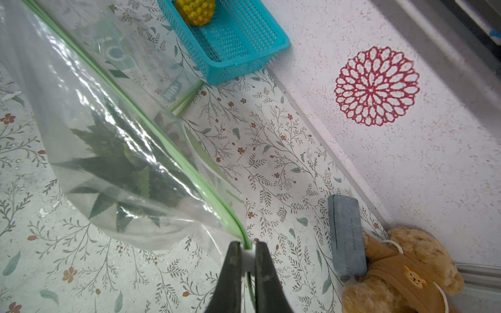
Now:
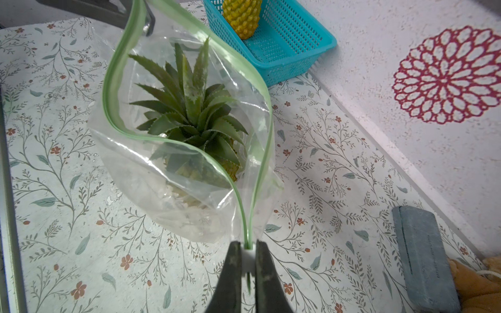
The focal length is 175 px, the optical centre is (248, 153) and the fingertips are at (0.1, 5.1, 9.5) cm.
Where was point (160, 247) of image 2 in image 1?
[108, 255]
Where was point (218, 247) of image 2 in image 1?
[172, 247]
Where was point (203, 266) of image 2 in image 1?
[156, 267]
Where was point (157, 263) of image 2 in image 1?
[106, 271]
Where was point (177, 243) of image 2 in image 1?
[128, 248]
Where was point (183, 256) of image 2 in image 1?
[135, 261]
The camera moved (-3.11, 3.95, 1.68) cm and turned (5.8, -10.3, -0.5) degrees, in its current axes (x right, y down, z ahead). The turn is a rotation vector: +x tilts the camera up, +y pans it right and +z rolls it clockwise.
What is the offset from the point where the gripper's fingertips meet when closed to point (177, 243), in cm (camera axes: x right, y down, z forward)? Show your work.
Same point in image 1: (128, 248)
Lens distortion: small
With the camera's turn undone = (128, 248) rotated by (-5.8, 10.3, 0.5) degrees = (163, 260)
Shift in y = 260 − 243 = 17 px
Pixels from centre = 260 − 153 = 107 px
Depth = (focal length × move down − pixels from centre × move ahead) / shift = (175 × 3.95 − 107 × 1.68) / 17 = (691.25 − 179.76) / 17 = 511.49 / 17 = 30.1 cm
Right of the camera ≈ -12.2 cm
Down from the camera ≈ 14.4 cm
Offset = (right, down, depth) − fingertips = (-12.2, 14.4, 30.1) − (0.1, 5.1, 9.5) = (-12.3, 9.3, 20.6) cm
Between the fingers? no
